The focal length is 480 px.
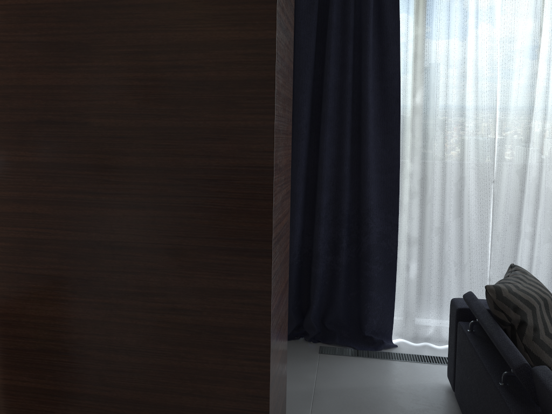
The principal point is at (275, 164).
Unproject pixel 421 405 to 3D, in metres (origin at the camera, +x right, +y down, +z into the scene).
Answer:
(0.76, 1.26, 2.49)

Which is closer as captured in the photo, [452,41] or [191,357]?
[191,357]

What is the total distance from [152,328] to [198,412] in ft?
1.10

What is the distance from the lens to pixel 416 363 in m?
2.96

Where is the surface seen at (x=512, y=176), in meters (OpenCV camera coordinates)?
(1.53, 0.08, 3.08)

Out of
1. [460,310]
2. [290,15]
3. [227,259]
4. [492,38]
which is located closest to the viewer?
[227,259]

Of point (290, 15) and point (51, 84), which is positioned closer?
point (51, 84)

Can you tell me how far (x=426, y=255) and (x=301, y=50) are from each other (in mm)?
1591

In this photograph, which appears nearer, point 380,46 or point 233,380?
point 233,380

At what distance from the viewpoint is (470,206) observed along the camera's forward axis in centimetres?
314

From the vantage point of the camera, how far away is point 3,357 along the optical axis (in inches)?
69.9

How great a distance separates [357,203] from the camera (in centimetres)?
321

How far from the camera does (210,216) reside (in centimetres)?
162

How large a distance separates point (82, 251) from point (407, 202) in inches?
86.1

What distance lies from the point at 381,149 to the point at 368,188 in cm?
28

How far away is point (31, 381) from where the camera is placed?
1762mm

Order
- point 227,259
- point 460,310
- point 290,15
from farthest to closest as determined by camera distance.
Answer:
point 460,310, point 290,15, point 227,259

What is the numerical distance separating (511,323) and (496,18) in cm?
192

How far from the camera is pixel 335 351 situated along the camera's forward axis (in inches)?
122

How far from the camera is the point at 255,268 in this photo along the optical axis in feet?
5.27

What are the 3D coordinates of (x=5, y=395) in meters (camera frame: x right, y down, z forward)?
(-1.01, 0.86, 1.78)

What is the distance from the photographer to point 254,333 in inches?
63.7

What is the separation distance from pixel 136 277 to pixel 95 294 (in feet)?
0.56
